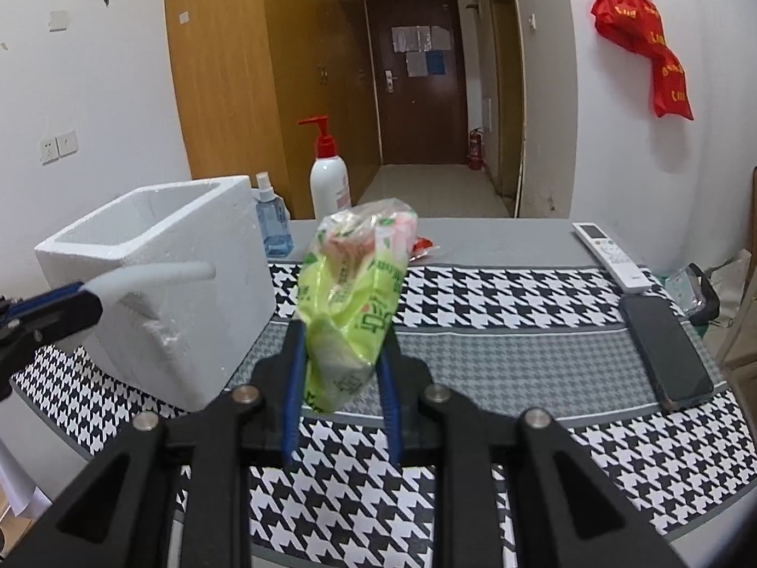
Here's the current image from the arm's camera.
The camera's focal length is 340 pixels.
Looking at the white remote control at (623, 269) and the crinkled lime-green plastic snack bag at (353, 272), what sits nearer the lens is the crinkled lime-green plastic snack bag.
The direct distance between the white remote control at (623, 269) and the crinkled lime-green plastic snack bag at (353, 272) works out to 416 mm.
